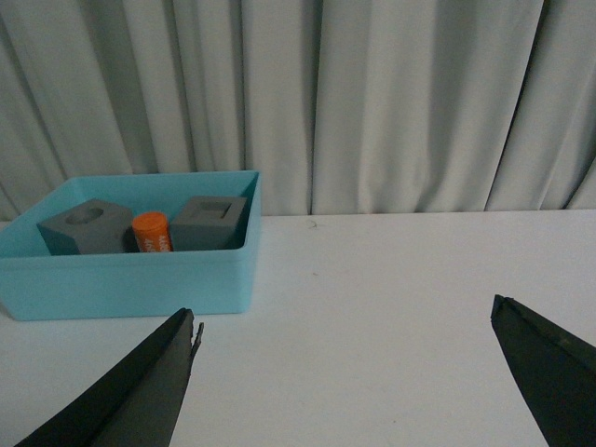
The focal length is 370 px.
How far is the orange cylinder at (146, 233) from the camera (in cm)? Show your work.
Actual size ≈ 4.2 cm
Endpoints: (135, 235), (167, 230)
Size in pixels = √((167 − 135)² + (235 − 230)²) = 32 px
Depth = focal length × actual size / size in pixels = 370 × 4.2 / 32 = 48.6 cm
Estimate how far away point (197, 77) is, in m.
0.547
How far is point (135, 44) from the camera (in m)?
0.513
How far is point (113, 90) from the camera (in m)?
0.583
